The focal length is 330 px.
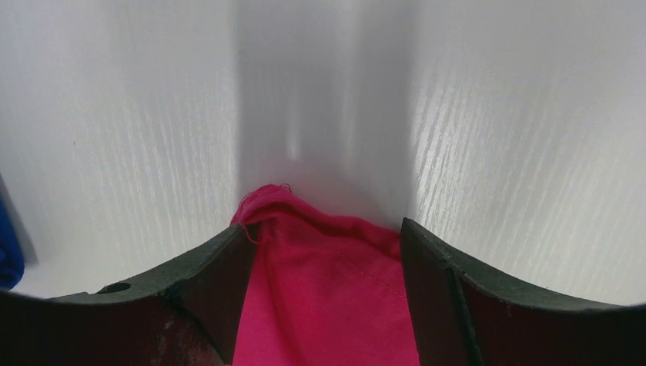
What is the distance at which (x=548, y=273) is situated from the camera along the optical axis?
153 millimetres

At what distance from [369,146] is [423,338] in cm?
7.3

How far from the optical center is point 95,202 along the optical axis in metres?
0.15

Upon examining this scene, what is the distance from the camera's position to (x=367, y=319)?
0.16 m

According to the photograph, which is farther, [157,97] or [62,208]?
[62,208]

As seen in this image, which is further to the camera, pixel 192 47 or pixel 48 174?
pixel 48 174

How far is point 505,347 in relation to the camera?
6.0 cm

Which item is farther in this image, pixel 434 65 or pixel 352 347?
pixel 352 347

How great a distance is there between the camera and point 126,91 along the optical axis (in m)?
0.13

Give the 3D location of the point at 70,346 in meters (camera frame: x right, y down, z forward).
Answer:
(-0.035, 0.023, 0.046)

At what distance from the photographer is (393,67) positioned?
0.12 m

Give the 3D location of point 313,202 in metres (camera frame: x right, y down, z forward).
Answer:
(-0.004, 0.008, 0.146)

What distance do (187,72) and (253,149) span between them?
0.124ft

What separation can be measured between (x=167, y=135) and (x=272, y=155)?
0.04 m

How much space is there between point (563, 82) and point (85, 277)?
0.765ft

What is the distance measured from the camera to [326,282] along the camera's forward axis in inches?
6.04

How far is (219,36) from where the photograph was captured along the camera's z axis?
0.401 feet

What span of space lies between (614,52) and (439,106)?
0.06 metres

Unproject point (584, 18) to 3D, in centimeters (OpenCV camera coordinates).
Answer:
(9.1, -5.7, 11.2)

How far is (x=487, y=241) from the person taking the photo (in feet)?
0.48

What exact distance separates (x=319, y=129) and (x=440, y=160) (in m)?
0.05
